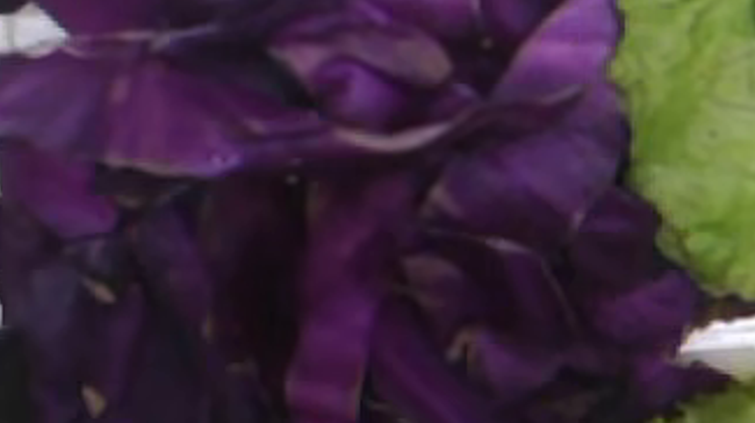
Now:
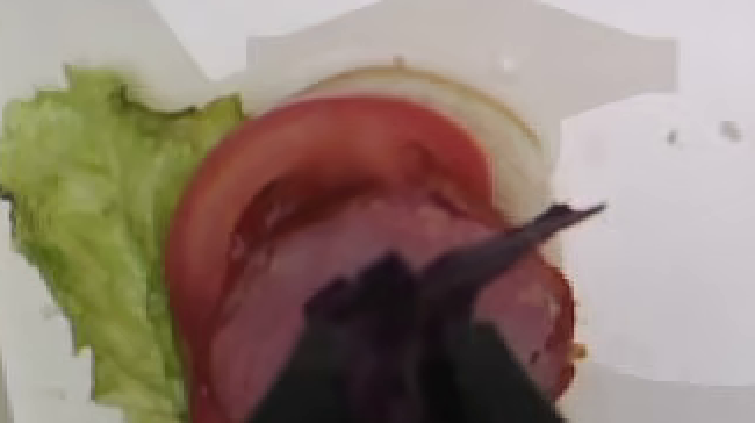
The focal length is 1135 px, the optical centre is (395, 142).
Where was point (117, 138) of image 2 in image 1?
out of view
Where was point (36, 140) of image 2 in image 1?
out of view
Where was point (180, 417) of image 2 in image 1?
out of view
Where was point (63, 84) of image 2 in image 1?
out of view
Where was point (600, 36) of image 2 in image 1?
out of view
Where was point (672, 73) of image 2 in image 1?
out of view
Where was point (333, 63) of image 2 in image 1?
out of view
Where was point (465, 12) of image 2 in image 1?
out of view
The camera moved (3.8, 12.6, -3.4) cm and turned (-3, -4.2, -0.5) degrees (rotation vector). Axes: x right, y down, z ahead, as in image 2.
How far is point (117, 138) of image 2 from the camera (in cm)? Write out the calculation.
Same point in image 1: out of view, so can't triangulate
Estimated depth ≈ 21.9 cm
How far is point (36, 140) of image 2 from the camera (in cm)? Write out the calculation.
Same point in image 1: out of view, so can't triangulate
Estimated depth ≈ 22.8 cm
